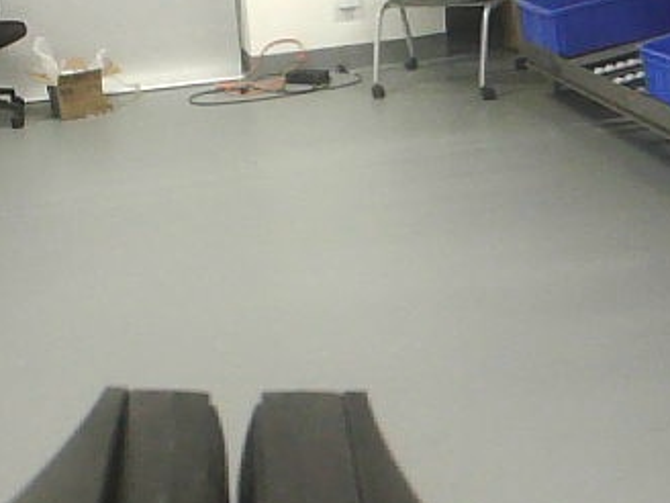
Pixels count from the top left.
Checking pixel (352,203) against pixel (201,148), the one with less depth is pixel (352,203).
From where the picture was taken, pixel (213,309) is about 2.38 meters away.
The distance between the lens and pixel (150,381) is 2.07 meters.
